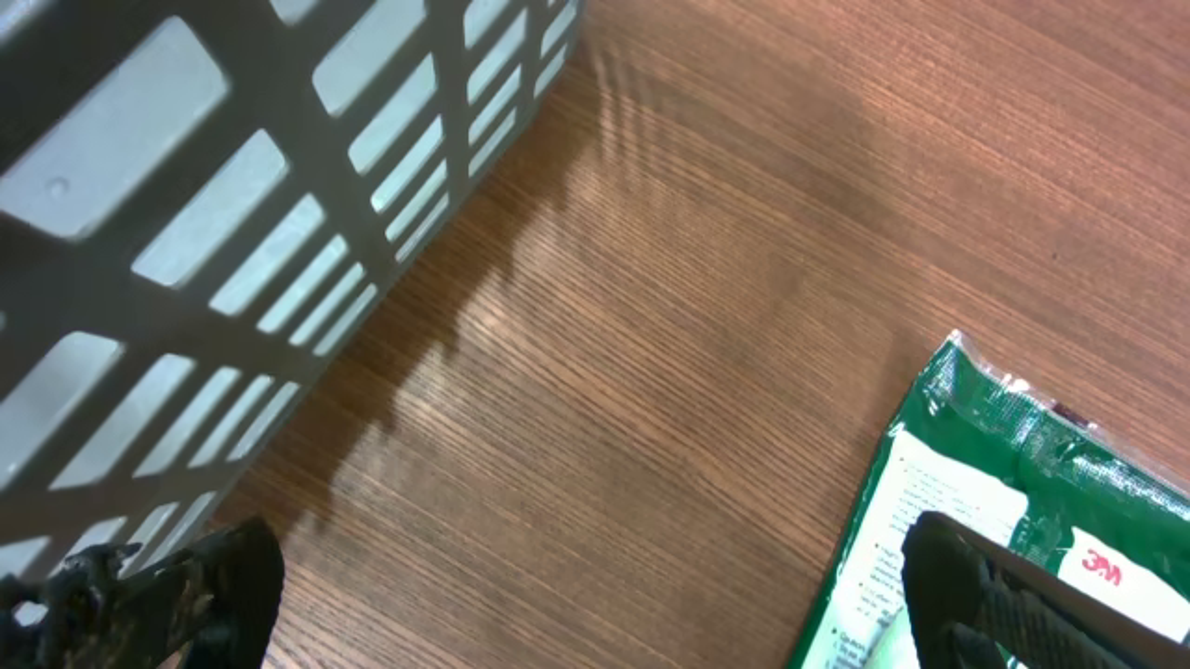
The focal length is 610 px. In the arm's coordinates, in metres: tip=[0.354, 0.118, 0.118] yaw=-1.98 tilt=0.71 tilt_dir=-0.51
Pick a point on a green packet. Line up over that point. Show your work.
Green packet: at (993, 458)
Where the gripper would land: (565, 514)
Gap right in the picture ≈ 0.165 m
Gap up in the picture ≈ 0.022 m
Picture right, in the arm's axes = (cos(yaw), sin(yaw)) = (cos(-1.98), sin(-1.98)) = (-0.398, -0.917)
Picture up, in the arm's axes = (-sin(yaw), cos(yaw)) = (0.917, -0.398)
Move = gap right × picture right + gap up × picture up = 0.165 × (-0.398, -0.917) + 0.022 × (0.917, -0.398) = (-0.045, -0.160) m
Goal = tip + move = (0.354, 0.118) + (-0.045, -0.160) = (0.309, -0.042) m
Length of the move = √((-0.045)² + (-0.160)²) = 0.166 m
Already lined up (within 0.02 m)? 0.166 ≥ 0.02, so no
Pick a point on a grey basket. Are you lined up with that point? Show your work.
Grey basket: at (253, 140)
Where the gripper would land: (565, 514)
Gap right in the picture ≈ -0.053 m
Gap up in the picture ≈ 0.060 m
Picture right, in the arm's axes = (cos(yaw), sin(yaw)) = (cos(-1.98), sin(-1.98)) = (-0.398, -0.917)
Picture up, in the arm's axes = (-sin(yaw), cos(yaw)) = (0.917, -0.398)
Move = gap right × picture right + gap up × picture up = -0.053 × (-0.398, -0.917) + 0.060 × (0.917, -0.398) = (0.076, 0.025) m
Goal = tip + move = (0.354, 0.118) + (0.076, 0.025) = (0.430, 0.143) m
Length of the move = √(0.076² + 0.025²) = 0.080 m
Lined up (within 0.02 m)? 0.080 ≥ 0.02, so no
